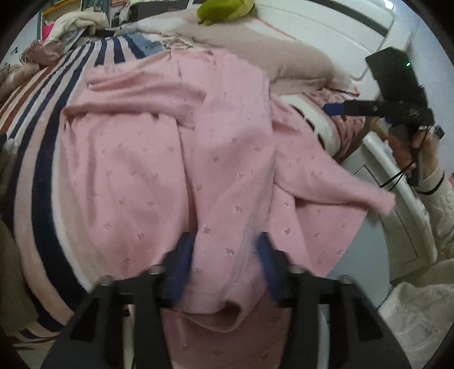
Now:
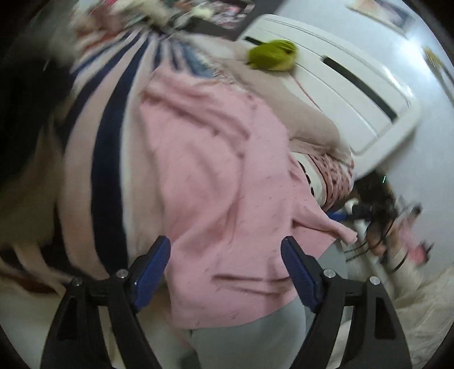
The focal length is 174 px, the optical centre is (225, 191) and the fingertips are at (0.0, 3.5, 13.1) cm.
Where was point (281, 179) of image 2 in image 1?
[262, 140]
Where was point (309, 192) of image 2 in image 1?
[316, 143]
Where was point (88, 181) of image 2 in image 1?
[35, 248]
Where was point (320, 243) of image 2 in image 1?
[345, 225]
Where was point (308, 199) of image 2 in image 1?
[316, 156]
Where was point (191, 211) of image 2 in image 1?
[140, 243]
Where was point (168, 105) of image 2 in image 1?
[95, 111]
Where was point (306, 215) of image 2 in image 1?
[316, 187]
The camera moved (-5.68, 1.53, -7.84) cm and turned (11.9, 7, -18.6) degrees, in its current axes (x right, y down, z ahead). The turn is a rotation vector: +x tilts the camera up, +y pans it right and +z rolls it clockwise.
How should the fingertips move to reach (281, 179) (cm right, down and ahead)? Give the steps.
Same point in image 1: (262, 140)
Lens distortion: small
Without the rotation = (262, 140) rotated by (-11.9, -7, 18.6) degrees = (248, 188)
Shift in x = 248 - 281 = -33 px
Pixels from centre = 248 - 225 = 23 px
Depth = (focal length * move right - pixels from centre * move ahead) / shift = (174 * (-5.68) - 23 * (-7.84)) / (-33) = (-988.32 - (-180.32)) / (-33) = -808 / (-33) = 24.5 cm
Right of the camera ≈ 8.2 cm
Down from the camera ≈ -1.8 cm
From the fingertips = (right, down, depth) - fingertips = (8.2, -1.8, 24.5) - (0.0, 3.5, 13.1) = (8.2, -5.3, 11.4) cm
If I closed now, would that point be between the fingertips? no
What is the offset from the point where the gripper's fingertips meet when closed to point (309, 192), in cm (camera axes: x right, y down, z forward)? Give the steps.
Same point in image 1: (316, 143)
Lens distortion: significant, but it mostly cancels in the depth
Without the rotation = (316, 143) rotated by (-11.9, -7, 18.6) degrees = (293, 207)
Shift in x = 293 - 309 = -16 px
Pixels from centre = 293 - 225 = 68 px
Depth = (focal length * move right - pixels from centre * move ahead) / shift = (174 * (-5.68) - 68 * (-7.84)) / (-16) = (-988.32 - (-533.12)) / (-16) = -455.2 / (-16) = 28.4 cm
Right of the camera ≈ 14.9 cm
Down from the camera ≈ 0.1 cm
From the fingertips = (right, down, depth) - fingertips = (14.9, 0.1, 28.4) - (0.0, 3.5, 13.1) = (14.9, -3.4, 15.3) cm
If I closed now, would that point be between the fingertips? no
